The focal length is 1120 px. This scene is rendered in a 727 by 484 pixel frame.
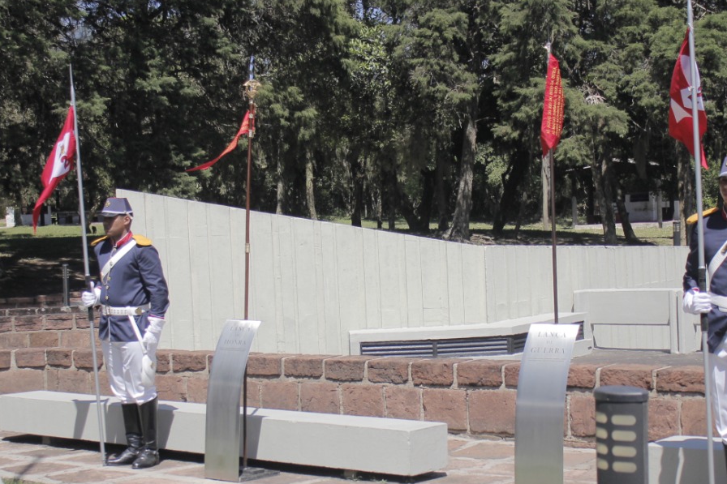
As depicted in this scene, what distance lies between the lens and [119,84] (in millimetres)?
25873

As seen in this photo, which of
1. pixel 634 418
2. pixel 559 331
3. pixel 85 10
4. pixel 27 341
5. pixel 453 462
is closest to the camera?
pixel 634 418

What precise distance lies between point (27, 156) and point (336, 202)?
148ft

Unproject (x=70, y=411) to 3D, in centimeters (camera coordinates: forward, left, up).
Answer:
(966, 252, -146)

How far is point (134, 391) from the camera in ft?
28.3

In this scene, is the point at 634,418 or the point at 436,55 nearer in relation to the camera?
the point at 634,418

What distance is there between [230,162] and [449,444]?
1010 inches

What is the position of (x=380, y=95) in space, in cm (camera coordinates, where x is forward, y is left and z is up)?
(3755, -57, 488)

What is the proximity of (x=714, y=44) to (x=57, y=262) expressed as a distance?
2089cm

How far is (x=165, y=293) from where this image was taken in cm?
859

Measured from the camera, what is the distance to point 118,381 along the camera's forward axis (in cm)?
868

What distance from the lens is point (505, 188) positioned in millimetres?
43809

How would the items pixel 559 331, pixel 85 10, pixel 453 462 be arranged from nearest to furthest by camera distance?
1. pixel 559 331
2. pixel 453 462
3. pixel 85 10

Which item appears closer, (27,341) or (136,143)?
(27,341)

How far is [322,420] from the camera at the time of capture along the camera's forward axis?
8.11m

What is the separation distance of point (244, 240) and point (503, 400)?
173 inches

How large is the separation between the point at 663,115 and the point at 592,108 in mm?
2251

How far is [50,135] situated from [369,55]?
1330 centimetres

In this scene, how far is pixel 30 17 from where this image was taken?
75.6 feet

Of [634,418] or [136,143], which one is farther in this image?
[136,143]

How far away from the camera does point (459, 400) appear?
29.8 ft

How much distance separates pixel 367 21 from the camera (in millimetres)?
41291

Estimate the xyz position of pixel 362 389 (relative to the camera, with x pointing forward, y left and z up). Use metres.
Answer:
(9.42, 0.01, -1.25)
